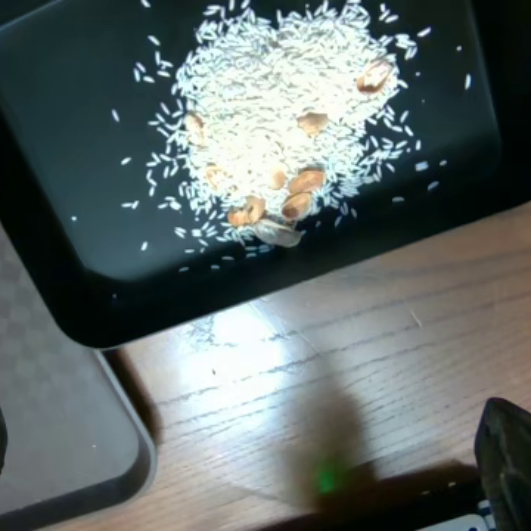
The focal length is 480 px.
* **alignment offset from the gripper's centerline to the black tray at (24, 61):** 113 mm left, then 64 mm up.
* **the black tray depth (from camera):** 253 mm.
